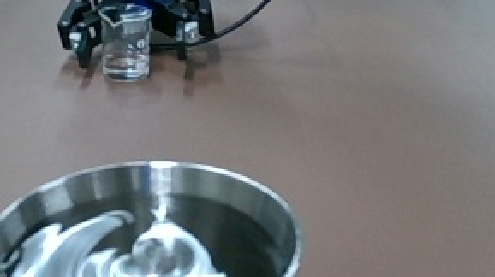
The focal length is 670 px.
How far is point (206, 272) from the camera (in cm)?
11.7
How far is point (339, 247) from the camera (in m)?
0.413
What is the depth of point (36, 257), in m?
0.110
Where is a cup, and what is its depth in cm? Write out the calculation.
Location: (125, 23)
Endpoints: (125, 5), (125, 81)
Size in the image = 81 - 5 = 76 px
Real size ≈ 6.9 cm
Distance = focal length × real size / size in the image = 670 × 6.9 / 76 = 60.8 cm
